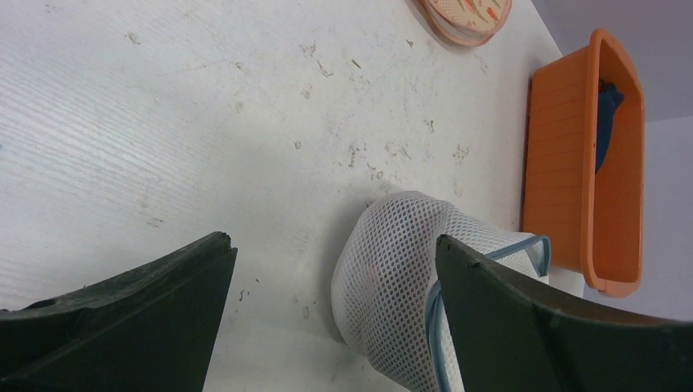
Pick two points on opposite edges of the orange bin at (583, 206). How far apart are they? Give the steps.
Actual size ≈ 32.3 cm
Edges: (581, 272), (587, 46)
Size in the image = √((587 − 581)² + (272 − 46)²) = 226 px
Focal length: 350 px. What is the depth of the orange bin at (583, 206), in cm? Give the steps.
Distance = focal length × actual size ÷ size in the image = 350 × 32.3 ÷ 226 = 50.0 cm
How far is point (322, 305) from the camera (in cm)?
31.6
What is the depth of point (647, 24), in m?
0.60
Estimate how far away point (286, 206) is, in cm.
29.5
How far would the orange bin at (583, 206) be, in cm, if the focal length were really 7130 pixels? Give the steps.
Distance = focal length × actual size ÷ size in the image = 7130 × 32.3 ÷ 226 = 1019.0 cm
